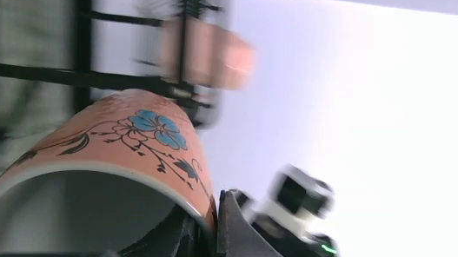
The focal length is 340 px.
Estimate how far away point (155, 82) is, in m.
0.336
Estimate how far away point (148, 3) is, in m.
0.780
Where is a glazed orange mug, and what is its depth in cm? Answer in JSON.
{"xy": [99, 183], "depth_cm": 16.6}
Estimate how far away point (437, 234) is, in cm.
96.6
